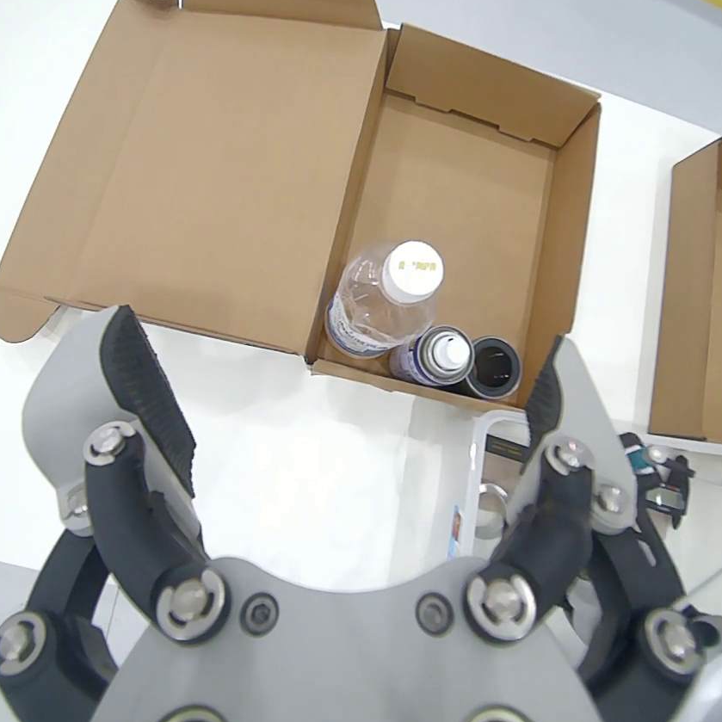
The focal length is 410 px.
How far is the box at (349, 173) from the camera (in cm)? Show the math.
Actual span ≈ 49.5 cm
Opposite edges: (56, 132), (588, 207)
Span in pixels = √((588 − 56)² + (207 − 132)²) = 537 px
Distance from the camera = focal length × actual span / span in pixels = 410 × 49.5 / 537 = 37.8 cm
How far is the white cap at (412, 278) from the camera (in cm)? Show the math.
Actual span ≈ 3.2 cm
Opposite edges: (412, 241), (412, 303)
Span in pixels = 303 − 241 = 62 px
Distance from the camera = focal length × actual span / span in pixels = 410 × 3.2 / 62 = 21.2 cm
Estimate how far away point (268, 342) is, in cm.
31.3
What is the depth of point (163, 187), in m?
0.348
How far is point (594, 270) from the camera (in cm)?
44.2
